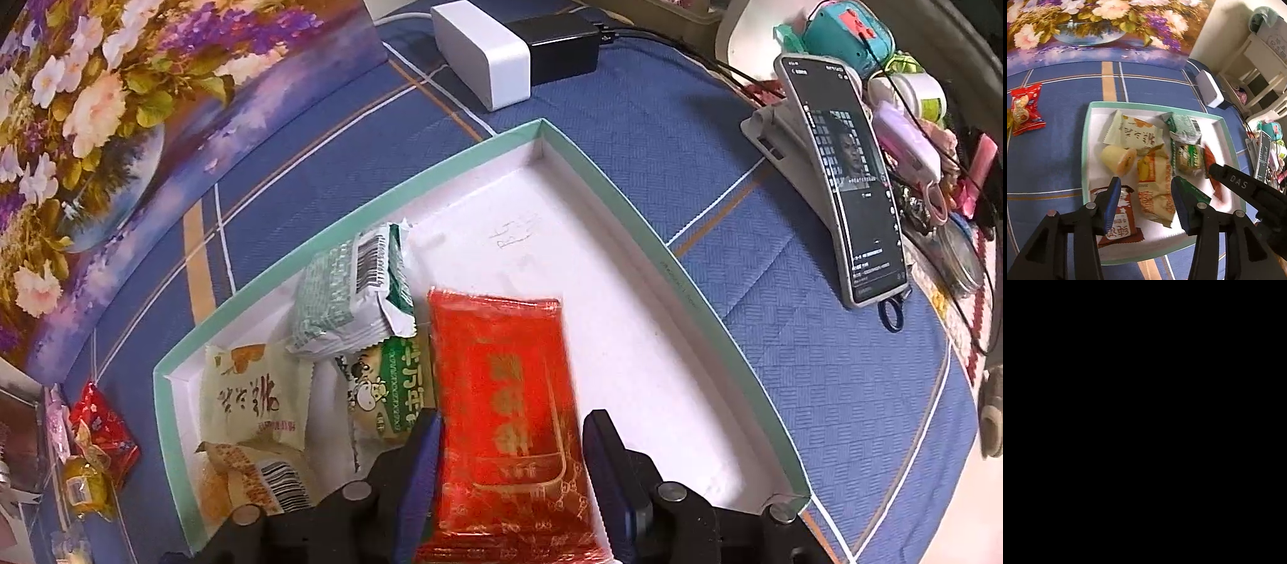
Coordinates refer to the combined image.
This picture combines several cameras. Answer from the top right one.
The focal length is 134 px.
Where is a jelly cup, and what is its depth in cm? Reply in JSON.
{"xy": [1119, 159], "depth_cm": 15.8}
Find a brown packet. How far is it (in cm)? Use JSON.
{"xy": [1121, 216], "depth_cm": 14.5}
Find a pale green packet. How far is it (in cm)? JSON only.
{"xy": [1132, 131], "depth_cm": 20.3}
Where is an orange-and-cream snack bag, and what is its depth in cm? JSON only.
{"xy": [1155, 188], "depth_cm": 14.7}
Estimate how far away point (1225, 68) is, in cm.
45.2
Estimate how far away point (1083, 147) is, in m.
0.16
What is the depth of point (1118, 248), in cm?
14.7
